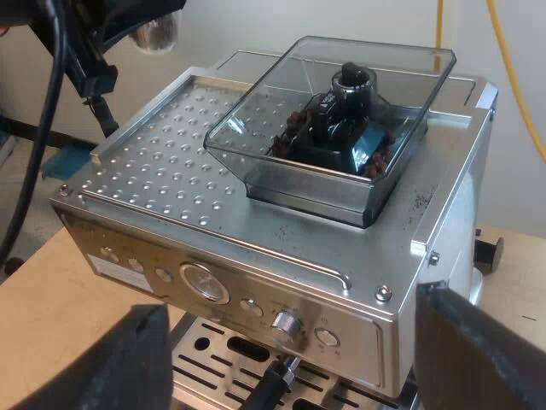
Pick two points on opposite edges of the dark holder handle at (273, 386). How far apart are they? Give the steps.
Physical span: about 2.5 cm
Endpoints: (261, 378), (284, 394)
Span in the image = sqrt((284 - 261)^2 + (394 - 378)^2) = 28 px
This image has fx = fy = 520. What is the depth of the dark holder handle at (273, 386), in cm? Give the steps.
Distance from the camera = focal length * physical span / span in the image = 520 * 2.5 / 28 = 46.4 cm
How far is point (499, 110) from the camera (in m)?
1.18
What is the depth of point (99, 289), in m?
0.80
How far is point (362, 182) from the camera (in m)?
0.31
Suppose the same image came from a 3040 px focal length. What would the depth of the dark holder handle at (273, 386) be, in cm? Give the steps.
Distance from the camera = focal length * physical span / span in the image = 3040 * 2.5 / 28 = 271.4 cm
